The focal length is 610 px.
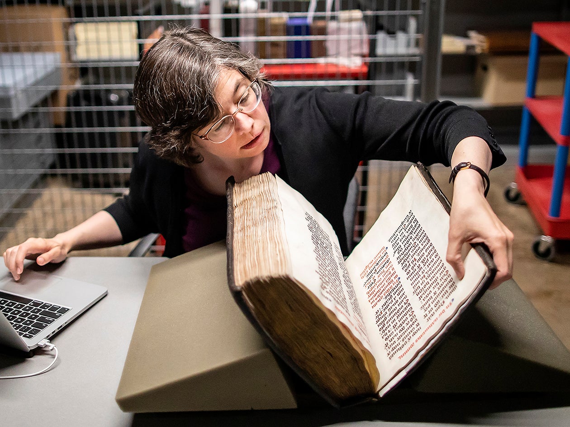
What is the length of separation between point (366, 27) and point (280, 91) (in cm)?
115

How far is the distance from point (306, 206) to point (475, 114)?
1.16ft

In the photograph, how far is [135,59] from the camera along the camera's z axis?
7.98 feet

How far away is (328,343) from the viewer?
0.67 meters

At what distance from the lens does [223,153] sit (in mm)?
1055

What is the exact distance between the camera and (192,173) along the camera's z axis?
4.09 ft

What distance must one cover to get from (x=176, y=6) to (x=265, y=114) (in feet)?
7.19

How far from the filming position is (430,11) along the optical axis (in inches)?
75.6

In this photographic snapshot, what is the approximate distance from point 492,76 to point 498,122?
458mm

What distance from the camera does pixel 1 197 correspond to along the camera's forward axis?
279cm

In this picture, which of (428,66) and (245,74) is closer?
(245,74)

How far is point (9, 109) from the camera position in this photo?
7.78 feet

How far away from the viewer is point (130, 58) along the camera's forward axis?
2.58m

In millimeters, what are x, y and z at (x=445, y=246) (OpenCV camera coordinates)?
(174, 36, 684)

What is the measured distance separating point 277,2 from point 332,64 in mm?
754

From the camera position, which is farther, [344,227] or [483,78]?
[483,78]

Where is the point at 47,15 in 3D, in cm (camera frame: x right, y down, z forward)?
(-126, -105, 314)

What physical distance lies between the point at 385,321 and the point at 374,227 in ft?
0.66

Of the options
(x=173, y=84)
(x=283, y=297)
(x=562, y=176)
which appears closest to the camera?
(x=283, y=297)

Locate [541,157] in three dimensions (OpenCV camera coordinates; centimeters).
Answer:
(146, -32, 364)

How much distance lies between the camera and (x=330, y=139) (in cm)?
123

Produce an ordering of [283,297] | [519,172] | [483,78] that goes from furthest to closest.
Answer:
[483,78]
[519,172]
[283,297]

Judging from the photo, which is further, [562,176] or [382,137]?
[562,176]
